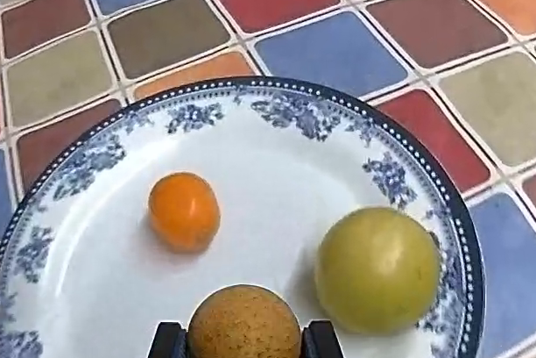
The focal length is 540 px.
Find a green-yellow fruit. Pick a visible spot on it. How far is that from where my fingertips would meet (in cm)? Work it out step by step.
Where the fingertips would meet: at (248, 342), depth ~ 12.9 cm
Green-yellow fruit: at (378, 269), depth ~ 18.3 cm
Forward = object depth - fingertip depth = 18.3 - 12.9 = 5.4 cm
Right of the fingertips ~ 4.6 cm
Down from the fingertips ~ -1.0 cm
Total distance = sqrt(forward**2 + right**2 + down**2) = sqrt(5.4**2 + 4.6**2 + (-1.0)**2) = 7.2 cm
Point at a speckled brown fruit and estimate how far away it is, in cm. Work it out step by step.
Location: (247, 357)
Edges: (189, 346), (302, 346)
Size in pixels = 302 - 189 = 113 px
True size ~ 2.3 cm
Distance from the camera = focal length * true size / size in pixels = 540 * 2.3 / 113 = 11.0 cm
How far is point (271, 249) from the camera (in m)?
0.235
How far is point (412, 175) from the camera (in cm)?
23.5
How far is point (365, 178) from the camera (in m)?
0.243
